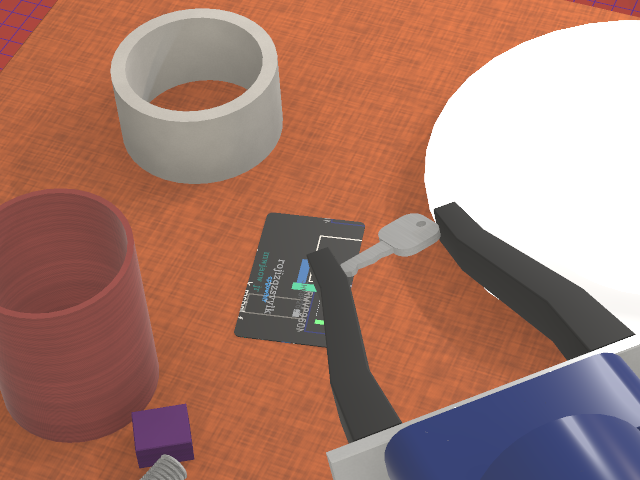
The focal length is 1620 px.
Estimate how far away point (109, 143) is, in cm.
92.1
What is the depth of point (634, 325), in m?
0.800
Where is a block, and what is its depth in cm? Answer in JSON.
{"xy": [162, 434], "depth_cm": 76.8}
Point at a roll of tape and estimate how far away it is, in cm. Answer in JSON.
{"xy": [192, 59], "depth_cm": 93.9}
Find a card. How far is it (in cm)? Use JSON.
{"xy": [288, 280], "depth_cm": 84.6}
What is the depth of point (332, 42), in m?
0.969
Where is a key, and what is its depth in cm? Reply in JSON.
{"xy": [397, 241], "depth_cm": 62.9}
